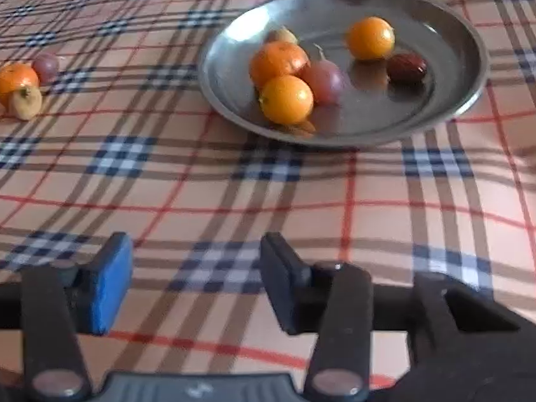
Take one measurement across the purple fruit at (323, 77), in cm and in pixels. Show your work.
Physical size ~ 3.2 cm
Edges: (315, 60), (336, 104)
Apparent size = sqrt((336 - 315)**2 + (104 - 60)**2) = 49 px
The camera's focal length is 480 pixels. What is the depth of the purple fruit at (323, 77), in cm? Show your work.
Depth = focal length * physical size / apparent size = 480 * 3.2 / 49 = 31.3 cm
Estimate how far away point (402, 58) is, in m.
0.315
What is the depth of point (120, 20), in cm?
50.2
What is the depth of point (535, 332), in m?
0.058
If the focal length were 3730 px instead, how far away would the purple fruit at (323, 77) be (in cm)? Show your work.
Depth = focal length * physical size / apparent size = 3730 * 3.2 / 49 = 243.6 cm
